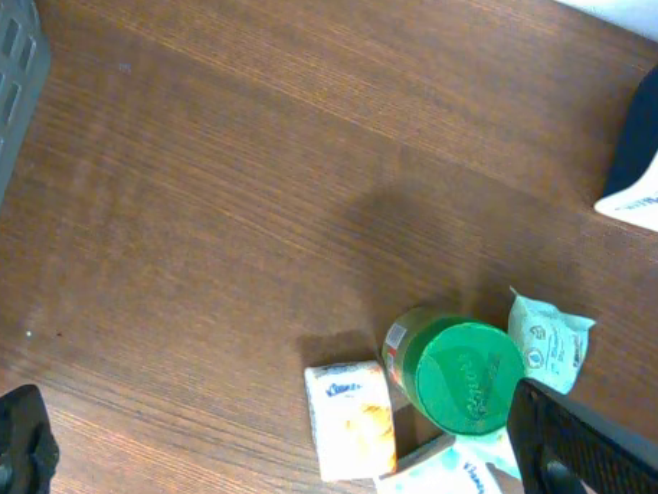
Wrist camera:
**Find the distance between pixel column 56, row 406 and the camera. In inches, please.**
12.8 inches.

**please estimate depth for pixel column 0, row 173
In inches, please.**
12.1 inches.

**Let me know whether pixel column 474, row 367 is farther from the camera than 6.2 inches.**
Yes.

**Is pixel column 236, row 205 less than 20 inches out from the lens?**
Yes.

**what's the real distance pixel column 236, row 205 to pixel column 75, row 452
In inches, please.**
8.6 inches.

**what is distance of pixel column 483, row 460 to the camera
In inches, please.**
13.3 inches.

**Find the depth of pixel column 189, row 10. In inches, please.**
13.6 inches.

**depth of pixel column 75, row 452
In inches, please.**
12.9 inches.

